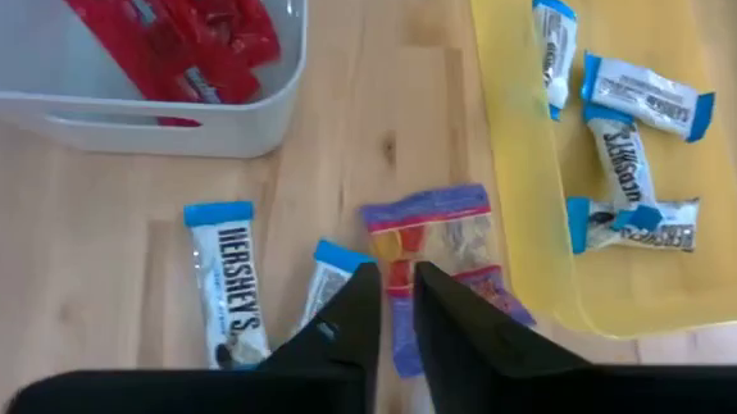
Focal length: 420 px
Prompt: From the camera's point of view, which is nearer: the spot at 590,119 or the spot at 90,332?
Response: the spot at 90,332

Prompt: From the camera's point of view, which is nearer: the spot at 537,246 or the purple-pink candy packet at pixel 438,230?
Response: the spot at 537,246

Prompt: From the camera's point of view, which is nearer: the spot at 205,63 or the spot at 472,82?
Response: the spot at 205,63

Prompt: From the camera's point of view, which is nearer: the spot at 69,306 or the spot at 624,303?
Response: the spot at 69,306

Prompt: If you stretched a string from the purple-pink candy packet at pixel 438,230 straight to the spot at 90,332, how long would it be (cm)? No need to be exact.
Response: 18 cm

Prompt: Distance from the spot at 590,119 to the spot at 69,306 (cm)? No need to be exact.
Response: 31 cm

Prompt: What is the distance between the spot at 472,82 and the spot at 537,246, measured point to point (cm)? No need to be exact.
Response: 11 cm

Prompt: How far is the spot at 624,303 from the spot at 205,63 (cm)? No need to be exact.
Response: 27 cm

